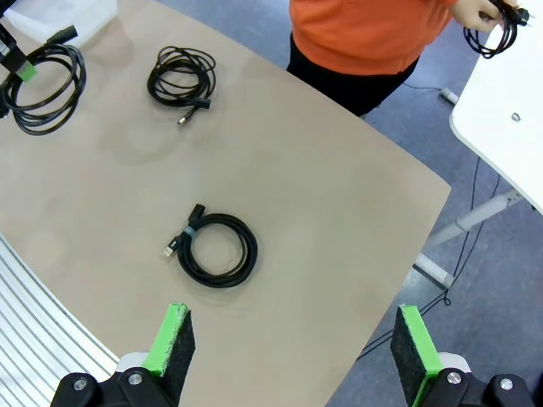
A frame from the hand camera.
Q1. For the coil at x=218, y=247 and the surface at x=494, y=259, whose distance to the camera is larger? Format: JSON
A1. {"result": "surface at x=494, y=259"}

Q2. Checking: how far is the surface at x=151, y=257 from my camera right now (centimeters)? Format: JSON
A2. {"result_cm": 55.0}

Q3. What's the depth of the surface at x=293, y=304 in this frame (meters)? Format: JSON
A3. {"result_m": 0.547}

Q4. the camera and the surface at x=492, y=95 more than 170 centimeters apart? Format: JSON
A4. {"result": false}

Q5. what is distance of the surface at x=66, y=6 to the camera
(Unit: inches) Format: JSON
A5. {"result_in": 28.6}

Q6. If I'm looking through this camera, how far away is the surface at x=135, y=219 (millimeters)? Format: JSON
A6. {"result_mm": 569}

